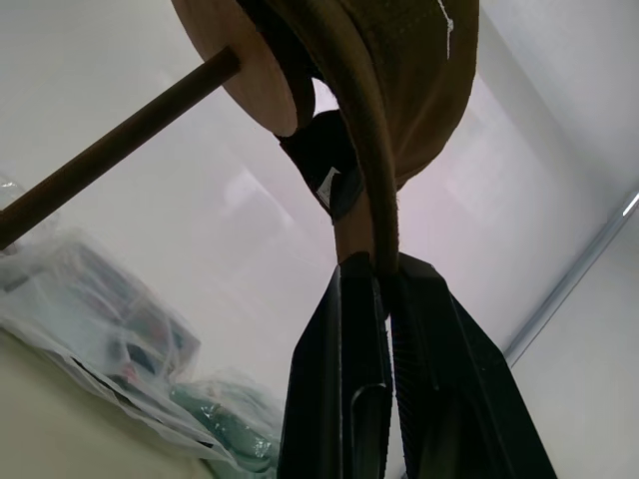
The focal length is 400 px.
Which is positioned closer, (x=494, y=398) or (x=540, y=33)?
(x=494, y=398)

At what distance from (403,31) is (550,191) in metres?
0.912

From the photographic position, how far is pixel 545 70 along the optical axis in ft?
2.680

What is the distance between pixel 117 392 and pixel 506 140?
2.714 feet

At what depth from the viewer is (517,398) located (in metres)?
0.062

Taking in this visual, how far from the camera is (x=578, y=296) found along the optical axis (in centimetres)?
85.1

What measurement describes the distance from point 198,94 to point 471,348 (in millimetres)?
120

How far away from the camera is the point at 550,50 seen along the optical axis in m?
0.814

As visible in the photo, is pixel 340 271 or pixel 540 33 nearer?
pixel 340 271

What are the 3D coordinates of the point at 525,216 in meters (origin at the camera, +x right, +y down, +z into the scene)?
(0.461, -0.051, 0.853)

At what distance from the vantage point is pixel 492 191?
2.736ft

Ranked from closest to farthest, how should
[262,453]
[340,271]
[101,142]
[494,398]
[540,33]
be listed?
[494,398]
[340,271]
[101,142]
[262,453]
[540,33]

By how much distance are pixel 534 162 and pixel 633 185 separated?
27.7 cm

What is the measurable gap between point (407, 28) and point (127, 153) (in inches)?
3.62

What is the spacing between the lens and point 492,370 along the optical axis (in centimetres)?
6.4

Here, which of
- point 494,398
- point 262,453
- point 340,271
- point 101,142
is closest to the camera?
point 494,398

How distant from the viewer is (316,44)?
0.217 feet

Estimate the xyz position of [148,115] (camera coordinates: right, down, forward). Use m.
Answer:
(-0.055, -0.041, 0.129)

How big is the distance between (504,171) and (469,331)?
0.868m

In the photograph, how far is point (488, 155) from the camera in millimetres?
824

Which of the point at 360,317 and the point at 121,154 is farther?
the point at 121,154

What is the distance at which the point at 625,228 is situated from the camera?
0.862m

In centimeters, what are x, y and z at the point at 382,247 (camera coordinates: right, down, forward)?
(1.4, 0.2, 8.1)
